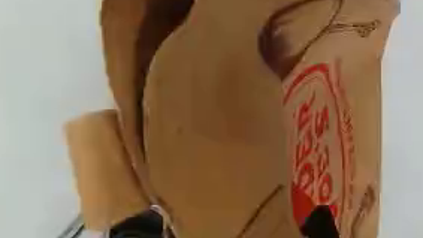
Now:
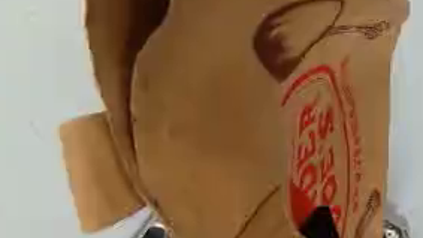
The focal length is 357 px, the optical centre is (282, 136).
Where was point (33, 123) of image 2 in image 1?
out of view
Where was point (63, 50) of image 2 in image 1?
out of view
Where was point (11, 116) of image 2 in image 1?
out of view
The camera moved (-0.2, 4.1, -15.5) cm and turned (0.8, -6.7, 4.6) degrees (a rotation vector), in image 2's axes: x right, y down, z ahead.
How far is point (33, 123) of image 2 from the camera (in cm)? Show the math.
Same point in image 1: out of view, so can't triangulate
Depth by eye ≈ 96.1 cm
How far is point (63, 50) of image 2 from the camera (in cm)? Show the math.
Same point in image 1: out of view, so can't triangulate
Depth by eye ≈ 88.3 cm
